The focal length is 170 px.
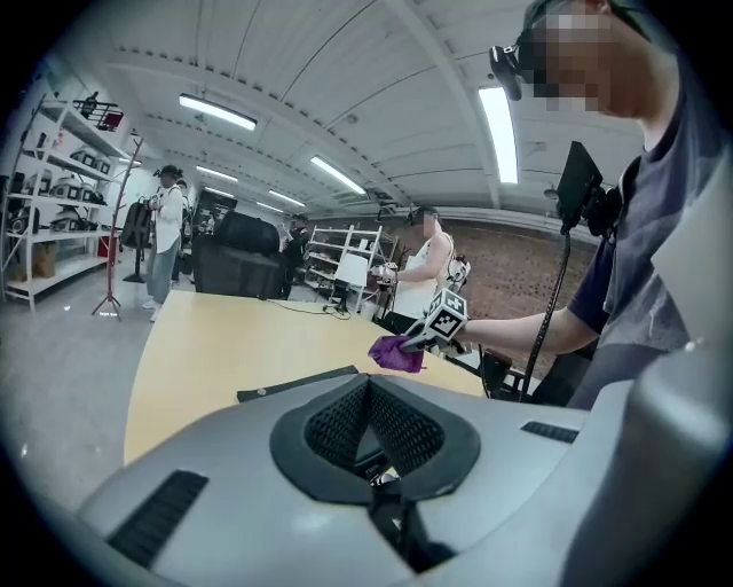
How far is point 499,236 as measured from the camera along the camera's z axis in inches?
98.25

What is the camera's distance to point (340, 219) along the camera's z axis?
4932 millimetres

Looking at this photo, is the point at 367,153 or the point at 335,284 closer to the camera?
the point at 367,153

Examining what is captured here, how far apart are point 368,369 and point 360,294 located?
311.3cm

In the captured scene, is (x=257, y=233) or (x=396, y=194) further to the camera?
(x=396, y=194)

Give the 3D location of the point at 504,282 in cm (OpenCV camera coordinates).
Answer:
(223.6, -16.2, 242.0)

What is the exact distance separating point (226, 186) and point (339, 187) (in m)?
4.302

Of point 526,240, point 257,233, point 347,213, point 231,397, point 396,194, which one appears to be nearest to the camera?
point 231,397

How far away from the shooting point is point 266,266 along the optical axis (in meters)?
0.878

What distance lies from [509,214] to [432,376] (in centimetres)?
290.8

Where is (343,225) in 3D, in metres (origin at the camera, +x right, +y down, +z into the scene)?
(-0.735, -1.962, 4.837)

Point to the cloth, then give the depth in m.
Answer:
[397, 354], 0.455 m

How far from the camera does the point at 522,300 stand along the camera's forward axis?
221.6cm

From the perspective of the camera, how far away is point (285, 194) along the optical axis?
15.308ft

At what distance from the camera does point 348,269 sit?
42.08 inches

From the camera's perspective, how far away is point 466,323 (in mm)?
354

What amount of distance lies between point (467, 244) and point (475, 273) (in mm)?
556

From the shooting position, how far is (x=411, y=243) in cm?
366.8
